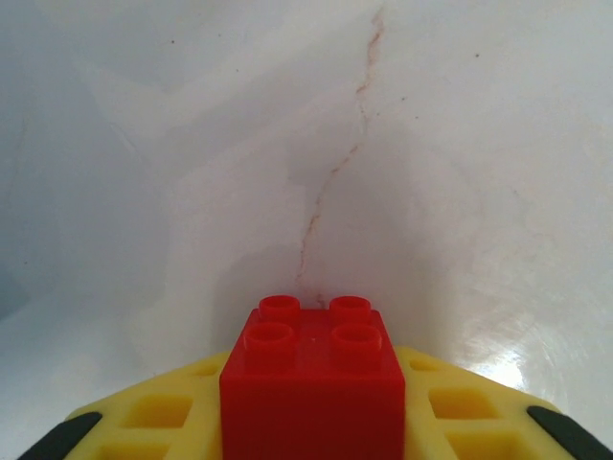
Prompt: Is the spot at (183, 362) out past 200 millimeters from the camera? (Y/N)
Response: N

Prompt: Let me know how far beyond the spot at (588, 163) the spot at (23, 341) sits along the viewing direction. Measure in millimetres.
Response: The spot at (23, 341) is farther by 21 millimeters.

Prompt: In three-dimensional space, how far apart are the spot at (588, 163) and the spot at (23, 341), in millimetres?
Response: My estimate is 147 millimeters.

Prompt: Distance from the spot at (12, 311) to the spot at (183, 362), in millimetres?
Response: Close to 48 millimeters.

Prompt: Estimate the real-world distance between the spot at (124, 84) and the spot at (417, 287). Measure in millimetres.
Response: It comes to 83 millimeters.

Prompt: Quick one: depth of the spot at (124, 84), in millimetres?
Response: Its depth is about 87 millimeters.

